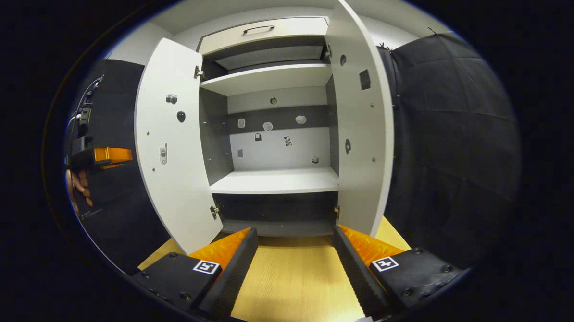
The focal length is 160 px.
(1) The spot at pixel x=390, y=115 vs the spot at pixel x=419, y=178: is the first one nearer the camera?
Solution: Yes.
(2) Distance, the shoe cabinet at x=272, y=142 to the spot at pixel x=349, y=144, in inches?
Solution: 17.5 inches.
(3) What's the z-distance of the shoe cabinet at x=272, y=142 from the camera, in inches?
Solution: 28.6 inches.
(4) Between the spot at pixel x=340, y=163 and the spot at pixel x=243, y=218, which is nearer the lens?
Solution: The spot at pixel x=340, y=163.
(5) Is the spot at pixel x=332, y=132 more than 13 inches from where the picture was taken?
Solution: Yes.
